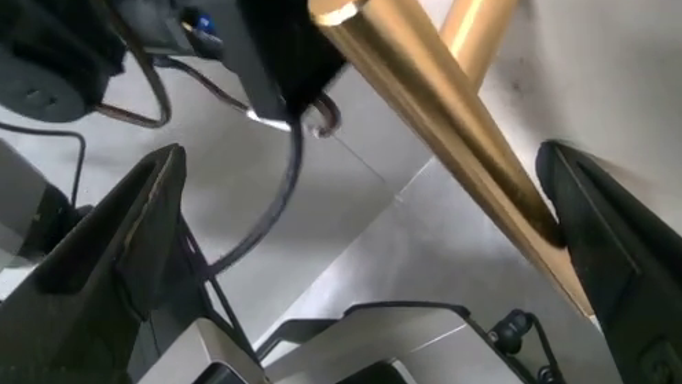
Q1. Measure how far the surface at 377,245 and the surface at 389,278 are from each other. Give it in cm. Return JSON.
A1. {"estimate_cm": 8}

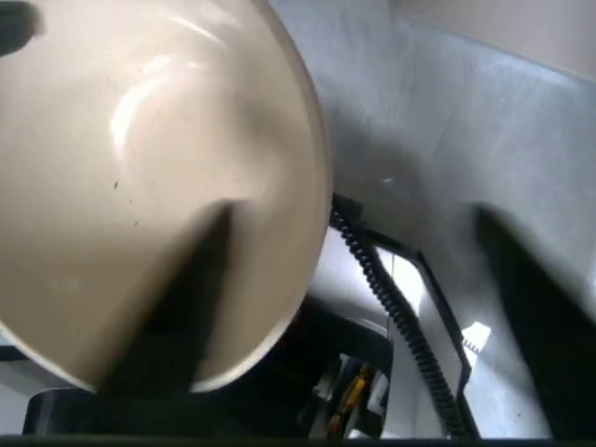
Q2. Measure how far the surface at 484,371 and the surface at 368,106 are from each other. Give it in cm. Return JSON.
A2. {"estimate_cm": 48}

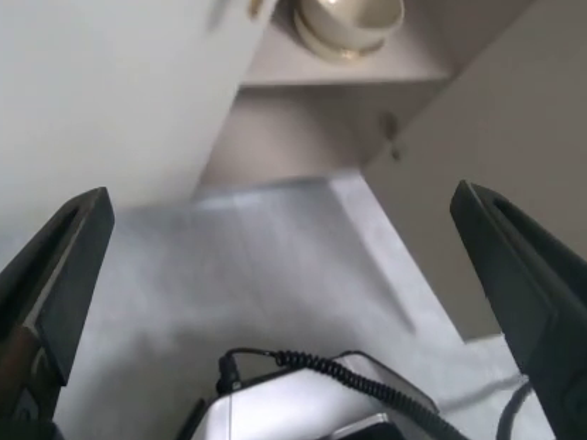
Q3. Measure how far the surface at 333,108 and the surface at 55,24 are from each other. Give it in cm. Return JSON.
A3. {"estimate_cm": 69}

